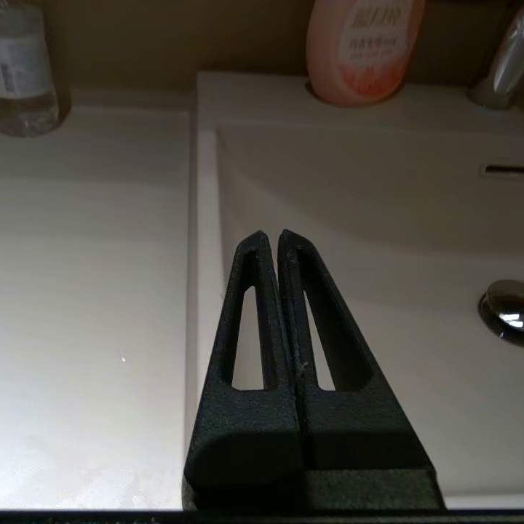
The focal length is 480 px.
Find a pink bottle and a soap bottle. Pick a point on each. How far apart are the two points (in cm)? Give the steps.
Pink bottle: at (362, 30), depth ≈ 40.2 cm
Soap bottle: at (6, 28), depth ≈ 40.5 cm
Difference in the image plane ≈ 30.6 cm
Depth difference = 40.5 - 40.2 = 0.3 cm
Total distance = √(difference in the image plane² + depth difference²) = √(30.6² + 0.3²) = 30.6 cm
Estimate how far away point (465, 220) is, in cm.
47.9
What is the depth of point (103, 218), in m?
0.402
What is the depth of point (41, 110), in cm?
47.0
